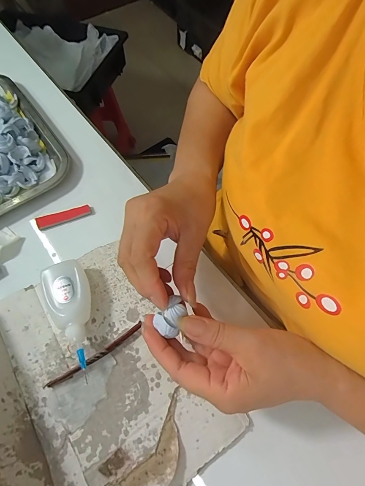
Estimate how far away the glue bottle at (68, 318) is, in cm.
28.2
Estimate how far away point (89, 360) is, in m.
0.27
